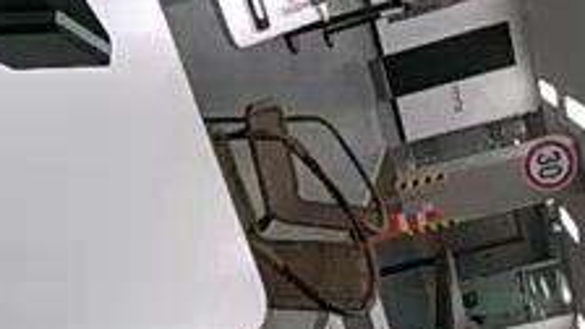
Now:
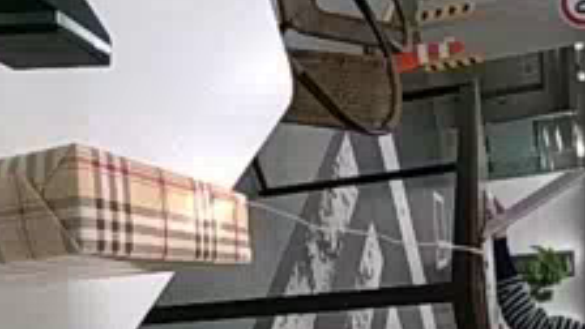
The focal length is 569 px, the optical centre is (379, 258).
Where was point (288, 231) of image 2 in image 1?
out of view
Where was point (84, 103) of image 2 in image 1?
out of view
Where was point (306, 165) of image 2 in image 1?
out of view
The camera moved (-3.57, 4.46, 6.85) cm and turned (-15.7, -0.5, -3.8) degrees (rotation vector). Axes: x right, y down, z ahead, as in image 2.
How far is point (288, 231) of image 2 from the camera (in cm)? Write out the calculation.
Same point in image 1: out of view, so can't triangulate
Depth ≈ 278.6 cm
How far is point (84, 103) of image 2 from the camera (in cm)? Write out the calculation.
Same point in image 1: out of view, so can't triangulate
Depth ≈ 31.5 cm
